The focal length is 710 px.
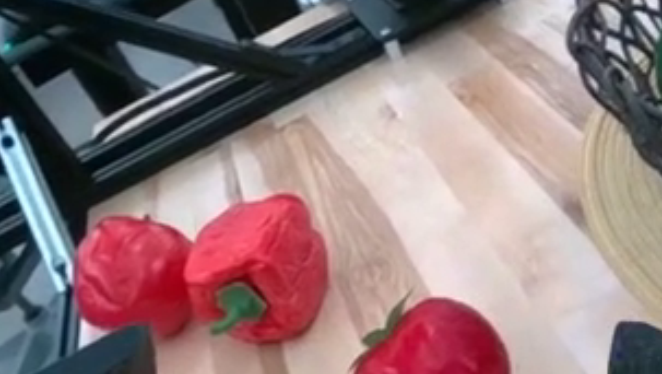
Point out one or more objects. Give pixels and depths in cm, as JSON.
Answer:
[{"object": "red pepper", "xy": [256, 265], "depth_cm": 37.8}]

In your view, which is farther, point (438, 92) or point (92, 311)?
point (438, 92)

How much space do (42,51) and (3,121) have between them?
1.310 feet

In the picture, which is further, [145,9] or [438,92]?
[145,9]

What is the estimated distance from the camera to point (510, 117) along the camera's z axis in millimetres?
488

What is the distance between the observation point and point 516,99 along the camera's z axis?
1.638 feet

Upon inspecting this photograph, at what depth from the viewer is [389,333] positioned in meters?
0.294

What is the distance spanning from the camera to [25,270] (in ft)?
5.030

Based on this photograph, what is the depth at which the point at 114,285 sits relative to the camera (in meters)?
0.412

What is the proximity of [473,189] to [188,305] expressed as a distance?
19.2 cm

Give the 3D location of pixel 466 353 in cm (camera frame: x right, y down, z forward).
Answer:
(5.4, 6.7, 28.1)

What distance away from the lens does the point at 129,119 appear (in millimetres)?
721

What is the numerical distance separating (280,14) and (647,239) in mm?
778

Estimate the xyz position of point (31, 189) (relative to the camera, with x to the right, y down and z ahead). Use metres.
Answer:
(-0.241, 0.002, 0.564)

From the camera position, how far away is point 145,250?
0.422m

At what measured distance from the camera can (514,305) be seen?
363 millimetres

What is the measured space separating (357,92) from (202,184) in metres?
0.152

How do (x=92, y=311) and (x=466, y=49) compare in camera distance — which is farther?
(x=466, y=49)
